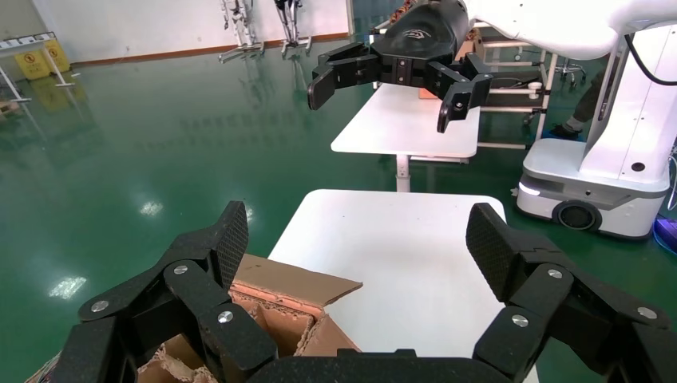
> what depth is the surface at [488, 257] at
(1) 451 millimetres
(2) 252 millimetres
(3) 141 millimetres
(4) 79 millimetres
3
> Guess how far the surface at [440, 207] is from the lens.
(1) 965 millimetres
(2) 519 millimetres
1
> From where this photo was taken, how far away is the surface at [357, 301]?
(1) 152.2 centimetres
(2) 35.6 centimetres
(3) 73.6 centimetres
3
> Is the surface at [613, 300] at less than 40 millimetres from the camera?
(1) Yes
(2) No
2
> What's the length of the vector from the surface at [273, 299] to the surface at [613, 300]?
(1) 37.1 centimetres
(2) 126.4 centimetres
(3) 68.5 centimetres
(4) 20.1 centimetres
1
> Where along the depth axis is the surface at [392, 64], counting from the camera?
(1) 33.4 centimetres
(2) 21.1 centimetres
1
